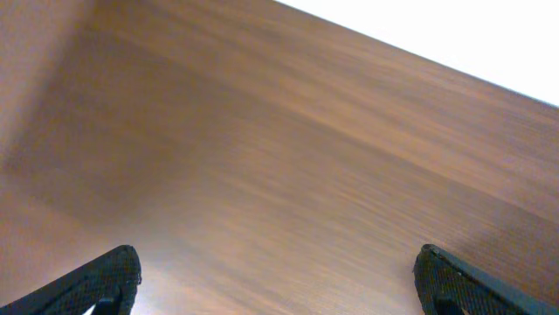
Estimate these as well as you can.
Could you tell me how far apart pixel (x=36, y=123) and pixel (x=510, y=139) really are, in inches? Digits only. 27.3
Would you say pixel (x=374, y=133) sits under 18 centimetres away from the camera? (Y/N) N
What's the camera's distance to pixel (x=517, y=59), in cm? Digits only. 34.3
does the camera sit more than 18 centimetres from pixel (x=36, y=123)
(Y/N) Y
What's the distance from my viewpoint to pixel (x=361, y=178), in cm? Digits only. 38.6
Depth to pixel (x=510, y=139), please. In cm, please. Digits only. 38.0
